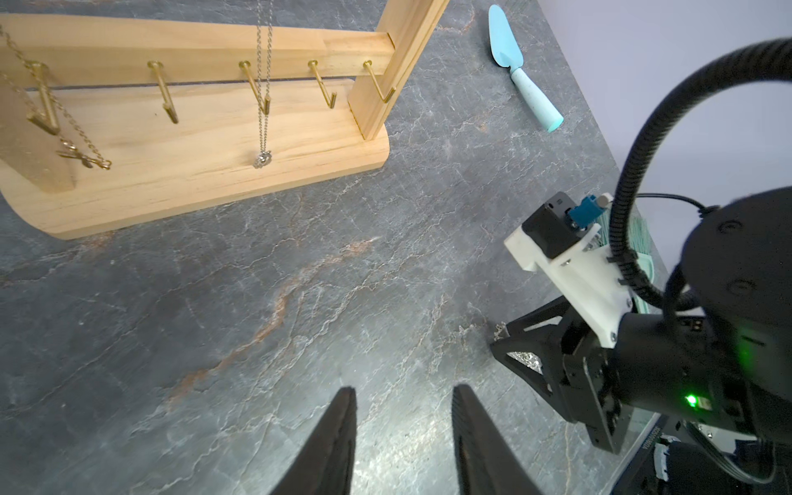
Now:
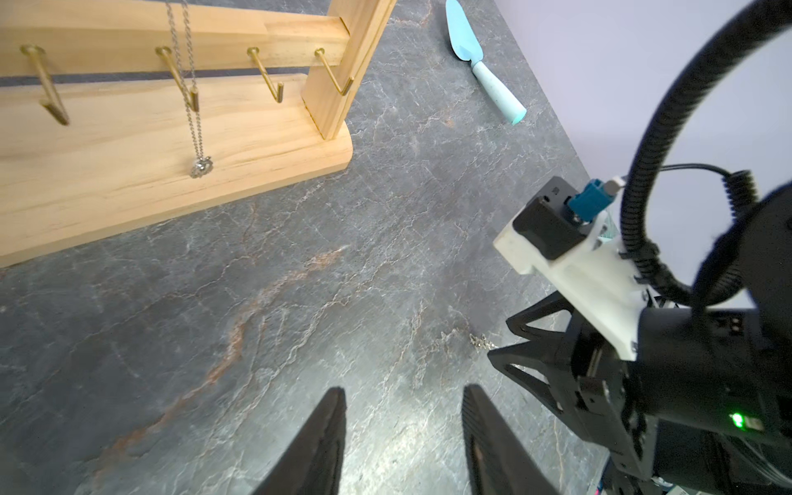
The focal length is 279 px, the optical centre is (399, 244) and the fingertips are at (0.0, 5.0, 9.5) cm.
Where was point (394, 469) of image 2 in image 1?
[405, 441]
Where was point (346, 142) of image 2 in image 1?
[384, 143]
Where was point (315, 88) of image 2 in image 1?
[360, 93]
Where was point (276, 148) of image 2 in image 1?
[323, 145]
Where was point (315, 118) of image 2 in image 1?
[358, 120]
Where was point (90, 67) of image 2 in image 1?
[192, 77]
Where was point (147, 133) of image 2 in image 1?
[221, 128]
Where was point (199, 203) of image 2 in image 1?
[257, 190]
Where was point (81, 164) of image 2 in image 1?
[172, 152]
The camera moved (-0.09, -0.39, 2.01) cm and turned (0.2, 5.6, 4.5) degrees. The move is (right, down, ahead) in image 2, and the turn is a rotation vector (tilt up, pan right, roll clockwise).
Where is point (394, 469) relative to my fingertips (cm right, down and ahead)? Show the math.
Same point in image 1: (405, 441)
Lens distortion: small
Without the rotation = (405, 441) rotated by (-0.2, -5.6, -4.5) degrees = (393, 442)
Disparity in y = 442 - 469 = -27 px
Pixels from centre = 442 - 244 = 198 px
Depth = (focal length × move down - pixels from centre × move ahead) / disparity = (279 × (-0.39) - 198 × 2.01) / (-27) = (-108.81 - 397.98) / (-27) = -506.79 / (-27) = 18.8 cm
Right of the camera ≈ -0.4 cm
Down from the camera ≈ 14.3 cm
From the fingertips = (right, down, depth) - fingertips = (-0.4, 14.3, 18.8) - (0.0, 5.0, 9.5) = (-0.4, 9.3, 9.3) cm
If I closed now, would that point be between the fingertips? no
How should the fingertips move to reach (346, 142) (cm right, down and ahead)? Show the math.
Same point in image 1: (384, 143)
Lens distortion: small
Without the rotation = (384, 143) rotated by (-0.2, -5.6, -4.5) degrees = (349, 146)
Disparity in y = 146 - 142 = 4 px, too small to triangulate
Depth by eye ≈ 25.0 cm
Right of the camera ≈ -4.7 cm
Down from the camera ≈ -8.5 cm
From the fingertips = (right, down, depth) - fingertips = (-4.7, -8.5, 25.0) - (0.0, 5.0, 9.5) = (-4.7, -13.5, 15.5) cm
If I closed now, would that point be between the fingertips? no
